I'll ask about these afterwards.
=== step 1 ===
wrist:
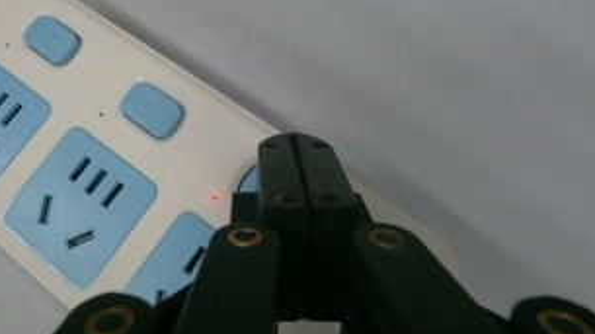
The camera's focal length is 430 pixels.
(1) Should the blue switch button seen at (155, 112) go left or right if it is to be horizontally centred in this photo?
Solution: right
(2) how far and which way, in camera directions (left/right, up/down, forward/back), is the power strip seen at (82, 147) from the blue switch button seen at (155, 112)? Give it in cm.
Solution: left: 2.1 centimeters, down: 1.0 centimeters and forward: 0.0 centimeters
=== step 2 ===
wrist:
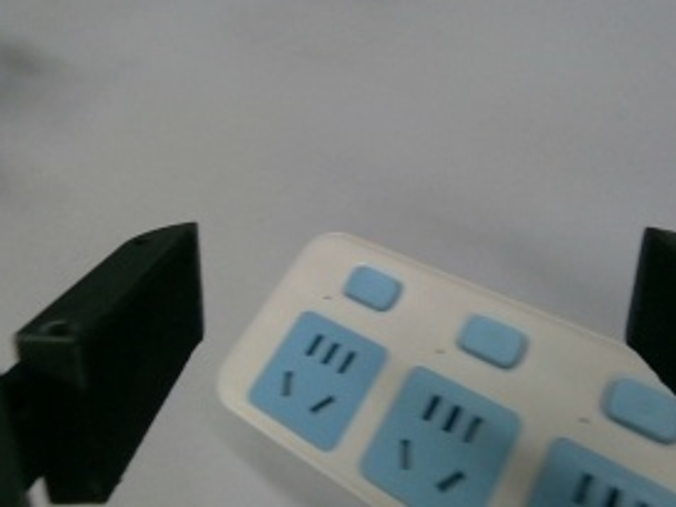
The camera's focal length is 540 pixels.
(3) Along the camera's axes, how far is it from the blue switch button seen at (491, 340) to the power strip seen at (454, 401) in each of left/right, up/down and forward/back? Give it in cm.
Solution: left: 1.2 centimeters, down: 1.6 centimeters and back: 0.7 centimeters
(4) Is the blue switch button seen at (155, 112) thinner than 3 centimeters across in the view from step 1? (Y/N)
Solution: Y
